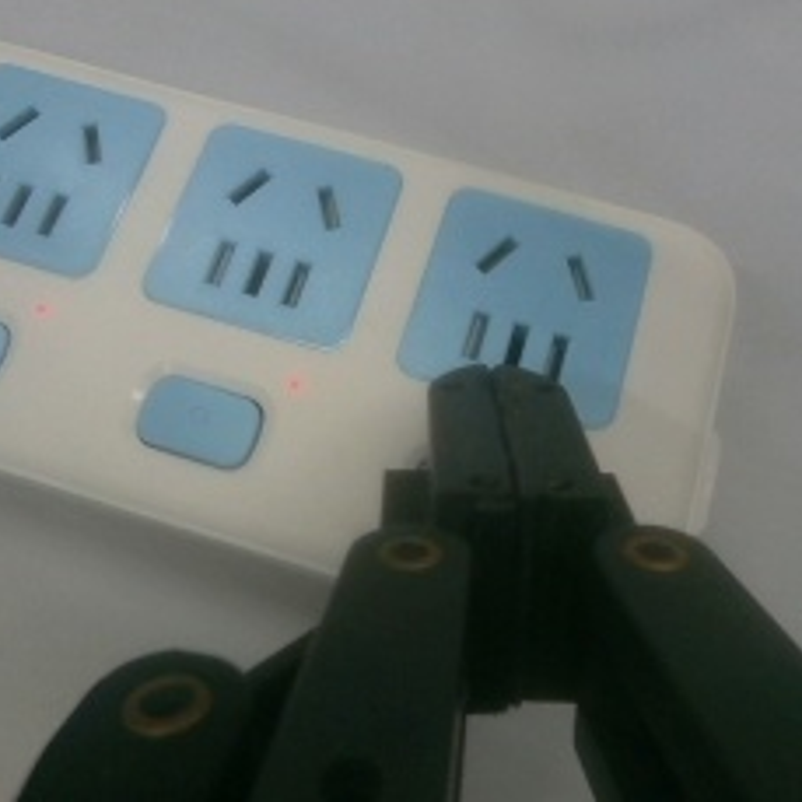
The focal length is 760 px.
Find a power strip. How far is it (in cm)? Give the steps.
Pixel: (99, 278)
Edge pixels: (156, 516), (264, 113)
Span in pixels = √((264 − 156)² + (516 − 113)²) = 417 px
Physical span ≈ 6.9 cm
Distance = focal length × physical span / span in pixels = 760 × 6.9 / 417 = 12.6 cm
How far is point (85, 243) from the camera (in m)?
0.122
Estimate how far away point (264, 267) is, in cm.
12.1
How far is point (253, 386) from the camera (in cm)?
11.6
